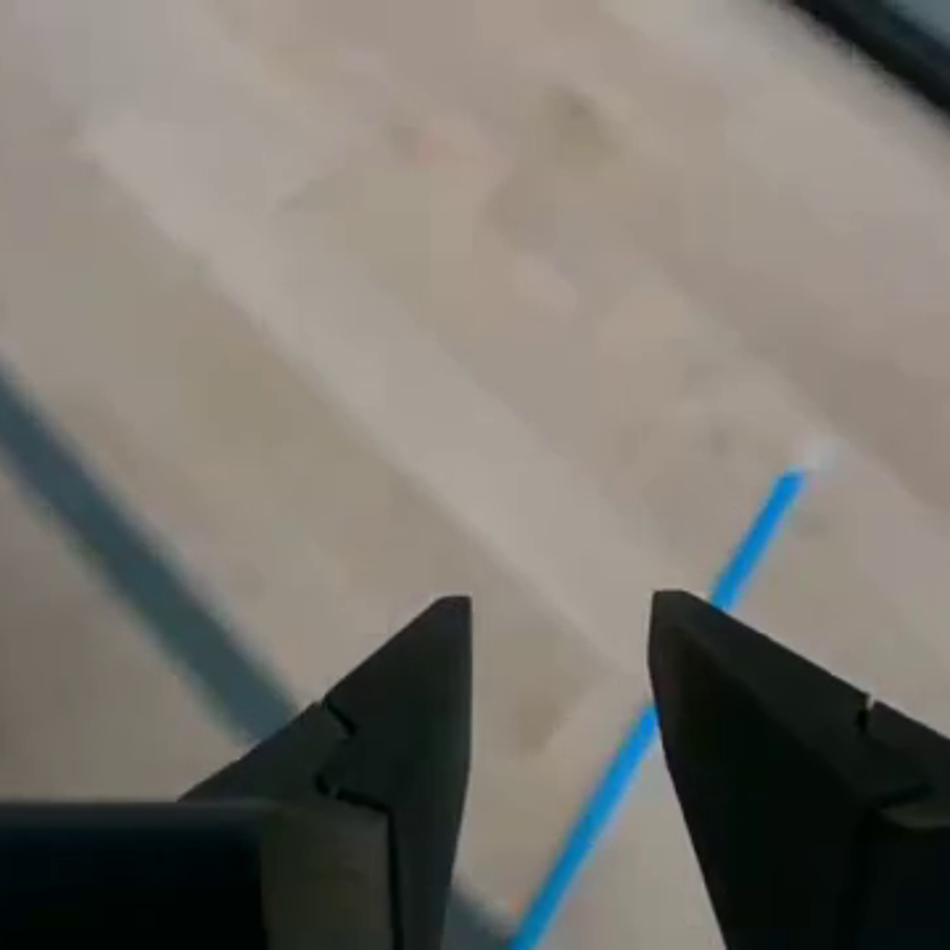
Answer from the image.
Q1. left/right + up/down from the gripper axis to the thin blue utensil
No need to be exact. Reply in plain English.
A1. Centering the claw on the thin blue utensil means moving it 4 centimeters to the right and 17 centimeters down.

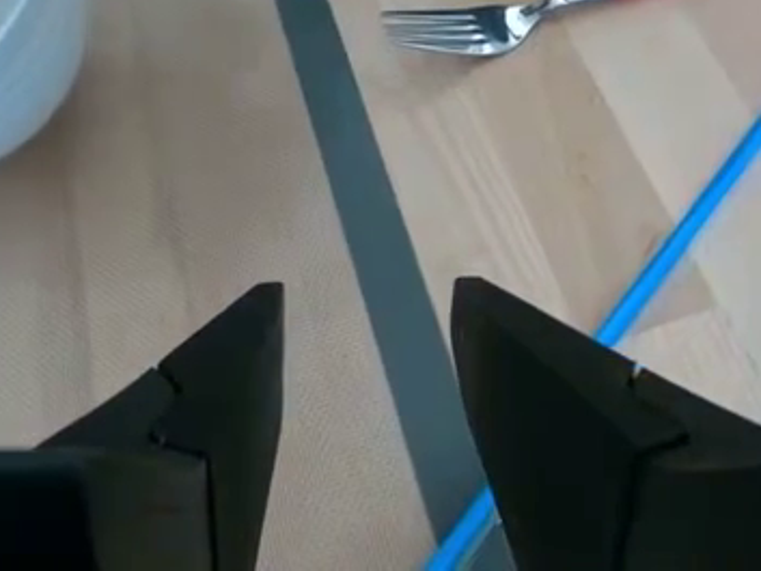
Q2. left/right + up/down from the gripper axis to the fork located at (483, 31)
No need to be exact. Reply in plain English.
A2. Centering the claw on the fork means moving it 7 centimeters to the right and 1 centimeter up.

